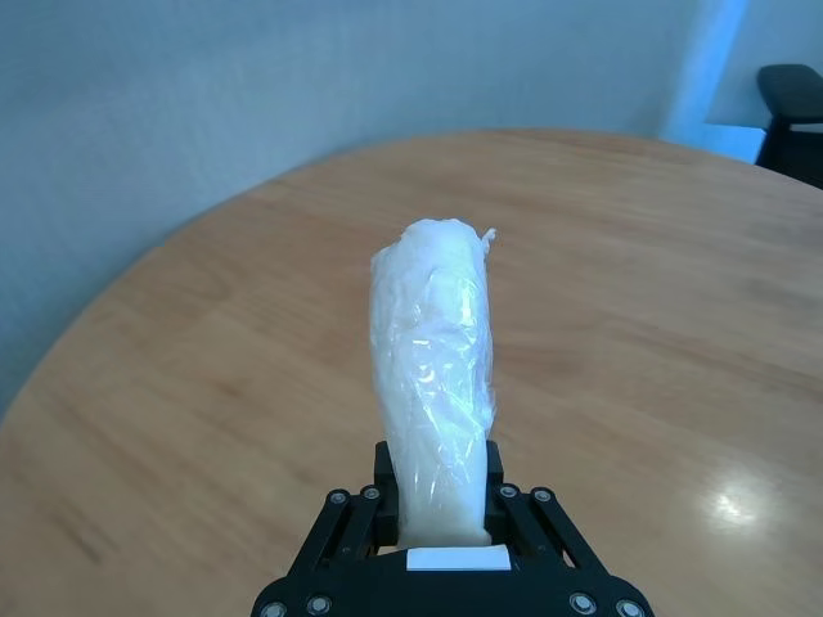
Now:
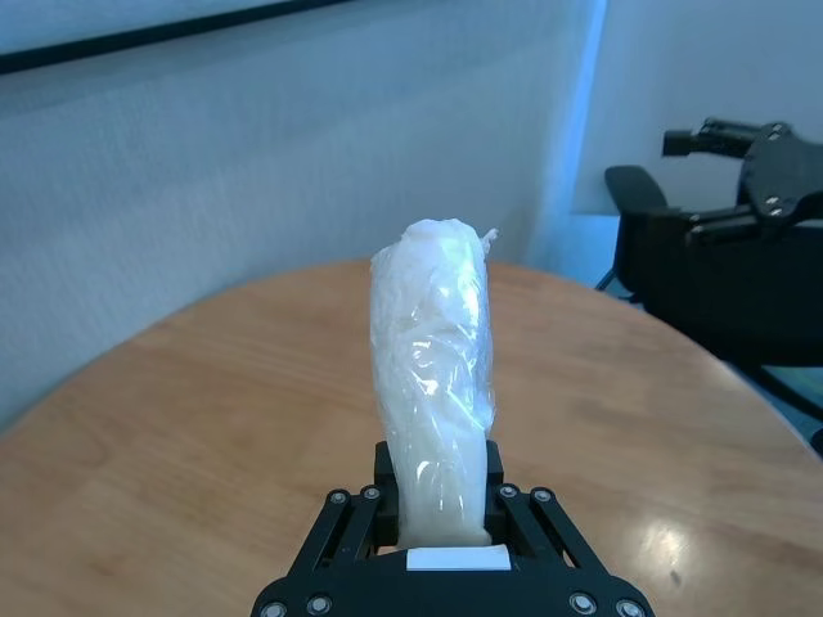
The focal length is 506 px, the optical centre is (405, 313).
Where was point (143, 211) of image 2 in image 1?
[266, 52]
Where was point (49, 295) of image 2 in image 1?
[175, 132]
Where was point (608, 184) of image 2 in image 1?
[761, 86]
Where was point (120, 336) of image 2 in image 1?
[237, 187]
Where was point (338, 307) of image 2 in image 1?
[460, 174]
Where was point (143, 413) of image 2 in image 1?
[261, 257]
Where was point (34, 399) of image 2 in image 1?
[157, 239]
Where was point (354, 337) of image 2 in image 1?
[478, 202]
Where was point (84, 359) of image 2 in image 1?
[203, 206]
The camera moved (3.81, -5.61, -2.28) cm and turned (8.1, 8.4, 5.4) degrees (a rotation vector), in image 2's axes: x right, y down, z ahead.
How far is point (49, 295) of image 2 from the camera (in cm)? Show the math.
Match in image 1: (175, 132)
Lens distortion: small
Without the rotation = (175, 132) rotated by (-8.1, -8.4, -5.4) degrees = (76, 224)
Disparity in y = 224 − 295 = -71 px
Pixels from centre = 224 − 313 = -89 px
Depth = (focal length × move down − pixels from centre × move ahead) / disparity = (506 × (-5.61) − (-89) × (-2.28)) / (-71) = (-2838.66 − 202.92) / (-71) = -3041.58 / (-71) = 42.8 cm
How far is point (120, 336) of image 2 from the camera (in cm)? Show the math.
Match in image 1: (237, 187)
Lens distortion: small
Without the rotation = (237, 187) rotated by (-8.1, -8.4, -5.4) degrees = (146, 276)
Disparity in y = 276 − 336 = -60 px
Pixels from centre = 276 − 313 = -37 px
Depth = (focal length × move down − pixels from centre × move ahead) / disparity = (506 × (-5.61) − (-37) × (-2.28)) / (-60) = (-2838.66 − 84.36) / (-60) = -2923.02 / (-60) = 48.7 cm
